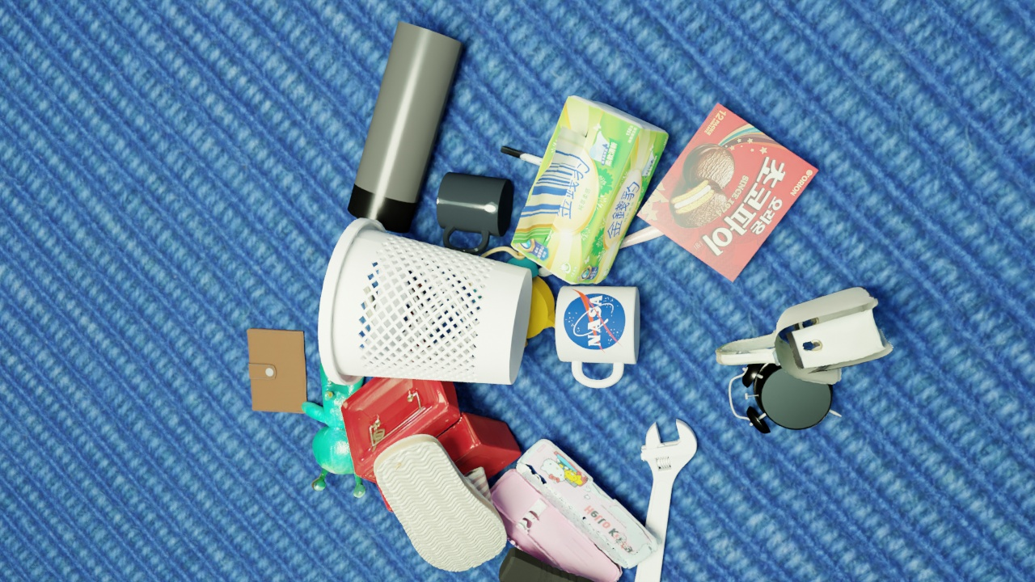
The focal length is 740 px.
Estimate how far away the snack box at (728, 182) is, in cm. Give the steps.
Opposite edges: (767, 135), (685, 249)
Real span across the line of sight ≈ 16.1 cm
Apparent span = √((767 − 685)² + (249 − 135)²) = 140 px
Depth = focal length × real span ÷ apparent span = 740 × 16.1 ÷ 140 = 85.1 cm
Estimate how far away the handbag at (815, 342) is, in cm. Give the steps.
Opposite edges: (715, 355), (877, 301)
Real span across the line of sight ≈ 18.7 cm
Apparent span = √((877 − 715)² + (355 − 301)²) = 171 px
Depth = focal length × real span ÷ apparent span = 740 × 18.7 ÷ 171 = 80.9 cm
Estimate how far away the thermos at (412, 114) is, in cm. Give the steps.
Opposite edges: (432, 30), (378, 222)
Real span across the line of sight ≈ 24.6 cm
Apparent span = √((432 − 378)² + (222 − 30)²) = 199 px
Depth = focal length × real span ÷ apparent span = 740 × 24.6 ÷ 199 = 91.5 cm
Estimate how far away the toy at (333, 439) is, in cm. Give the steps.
Opposite edges: (321, 366), (324, 489)
Real span across the line of sight ≈ 16.8 cm
Apparent span = √((324 − 321)² + (489 − 366)²) = 123 px
Depth = focal length × real span ÷ apparent span = 740 × 16.8 ÷ 123 = 101.1 cm
